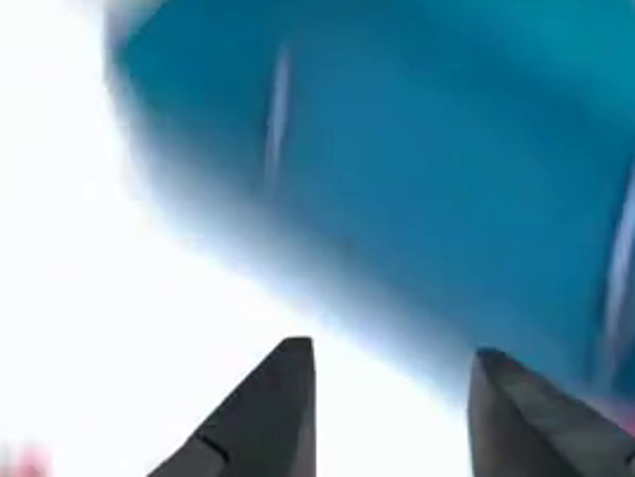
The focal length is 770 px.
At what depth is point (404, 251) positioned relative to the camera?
339 mm

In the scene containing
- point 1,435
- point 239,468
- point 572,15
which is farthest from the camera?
point 572,15

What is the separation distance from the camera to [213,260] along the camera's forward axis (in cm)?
33.6

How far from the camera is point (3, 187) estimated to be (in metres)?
0.34

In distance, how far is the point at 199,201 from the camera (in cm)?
34.6

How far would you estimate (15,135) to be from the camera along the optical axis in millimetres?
346

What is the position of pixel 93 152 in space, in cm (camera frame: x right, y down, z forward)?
(-10.2, -3.9, 34.9)

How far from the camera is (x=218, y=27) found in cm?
35.9

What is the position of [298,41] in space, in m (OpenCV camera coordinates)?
(-0.009, -0.098, 0.380)

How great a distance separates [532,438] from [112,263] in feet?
0.90

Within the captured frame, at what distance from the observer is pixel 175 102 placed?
0.30 metres

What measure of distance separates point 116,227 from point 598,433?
0.29m

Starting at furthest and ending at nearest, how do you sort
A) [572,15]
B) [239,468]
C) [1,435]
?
[572,15] → [1,435] → [239,468]

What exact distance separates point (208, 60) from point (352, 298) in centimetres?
13.4

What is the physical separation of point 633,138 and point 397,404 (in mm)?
190

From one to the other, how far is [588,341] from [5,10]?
318 mm

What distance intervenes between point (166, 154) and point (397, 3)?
0.498 ft

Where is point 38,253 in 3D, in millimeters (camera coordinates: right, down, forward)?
(-119, 7, 326)

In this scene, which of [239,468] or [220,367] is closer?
[239,468]

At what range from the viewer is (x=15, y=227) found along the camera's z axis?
0.33 meters

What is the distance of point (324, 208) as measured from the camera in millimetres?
344

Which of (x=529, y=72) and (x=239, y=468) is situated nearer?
(x=239, y=468)

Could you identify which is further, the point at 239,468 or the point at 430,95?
the point at 430,95
